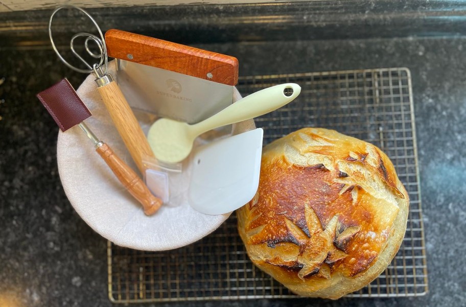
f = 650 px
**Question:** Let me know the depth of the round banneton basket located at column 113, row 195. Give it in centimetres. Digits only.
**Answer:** 77.1

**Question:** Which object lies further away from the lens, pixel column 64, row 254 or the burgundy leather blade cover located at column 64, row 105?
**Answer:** pixel column 64, row 254

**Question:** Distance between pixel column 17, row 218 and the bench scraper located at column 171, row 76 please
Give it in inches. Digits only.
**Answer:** 12.1

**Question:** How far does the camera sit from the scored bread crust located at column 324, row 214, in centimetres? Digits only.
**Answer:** 70.2

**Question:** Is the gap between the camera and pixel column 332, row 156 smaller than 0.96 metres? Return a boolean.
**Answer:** true

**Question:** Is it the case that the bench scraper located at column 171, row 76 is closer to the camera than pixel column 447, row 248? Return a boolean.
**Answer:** true

